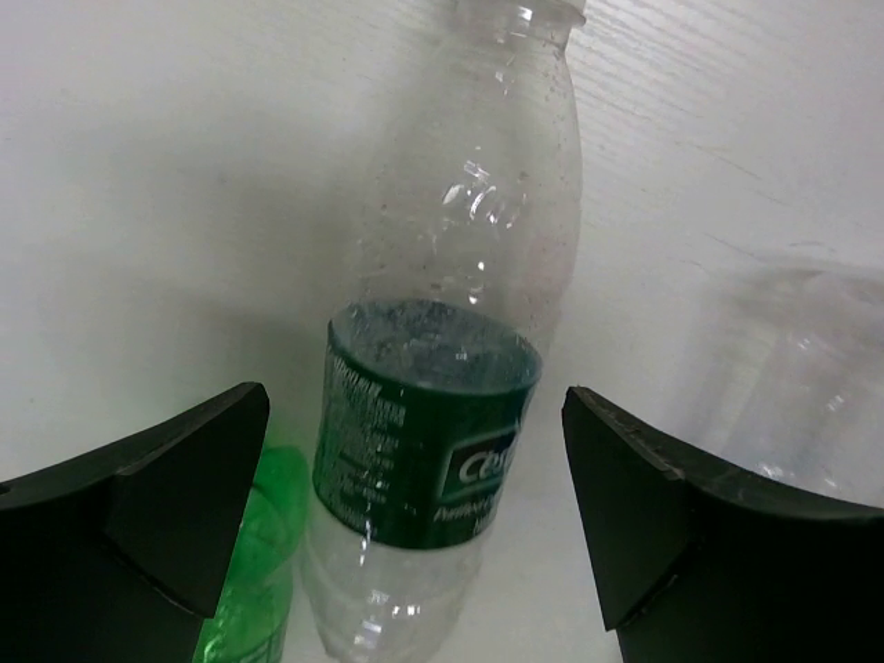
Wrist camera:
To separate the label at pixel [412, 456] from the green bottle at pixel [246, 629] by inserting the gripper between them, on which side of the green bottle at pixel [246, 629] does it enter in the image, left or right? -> Right.
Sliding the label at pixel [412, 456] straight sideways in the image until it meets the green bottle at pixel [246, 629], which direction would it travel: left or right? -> Left.
